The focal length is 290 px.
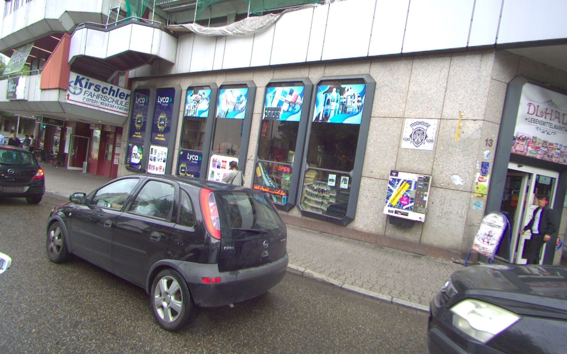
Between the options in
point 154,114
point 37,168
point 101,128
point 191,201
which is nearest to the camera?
point 191,201

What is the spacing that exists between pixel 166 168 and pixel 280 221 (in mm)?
9840

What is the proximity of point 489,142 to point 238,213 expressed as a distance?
5768 mm

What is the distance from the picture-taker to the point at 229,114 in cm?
1023

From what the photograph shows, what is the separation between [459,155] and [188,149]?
9163mm

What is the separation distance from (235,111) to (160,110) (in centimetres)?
449

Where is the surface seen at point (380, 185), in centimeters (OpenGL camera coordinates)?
(241, -1, -732)

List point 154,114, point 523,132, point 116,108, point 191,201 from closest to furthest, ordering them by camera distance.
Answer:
point 191,201 → point 523,132 → point 154,114 → point 116,108

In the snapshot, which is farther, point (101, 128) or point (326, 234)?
point (101, 128)

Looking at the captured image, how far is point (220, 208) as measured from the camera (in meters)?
2.88

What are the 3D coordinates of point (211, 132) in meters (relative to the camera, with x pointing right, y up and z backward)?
(-2.73, 1.87, -10.79)

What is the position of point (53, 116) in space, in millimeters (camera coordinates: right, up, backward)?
(-12803, 3627, -16101)

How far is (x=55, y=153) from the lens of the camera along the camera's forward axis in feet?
64.9

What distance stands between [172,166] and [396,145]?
8934 millimetres

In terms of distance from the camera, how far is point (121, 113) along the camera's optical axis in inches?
554

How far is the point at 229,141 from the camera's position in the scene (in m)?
11.4

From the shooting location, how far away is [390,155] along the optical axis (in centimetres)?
723

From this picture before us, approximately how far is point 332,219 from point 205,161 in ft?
18.0

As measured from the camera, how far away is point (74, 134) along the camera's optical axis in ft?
59.1

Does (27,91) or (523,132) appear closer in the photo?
(523,132)

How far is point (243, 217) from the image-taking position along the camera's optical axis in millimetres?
3690

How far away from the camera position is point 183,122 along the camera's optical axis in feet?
38.1
